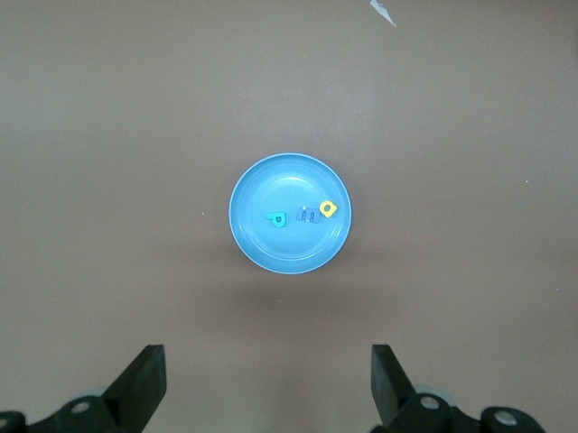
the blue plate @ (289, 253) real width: 0.198 metres
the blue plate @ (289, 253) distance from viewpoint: 0.588 metres
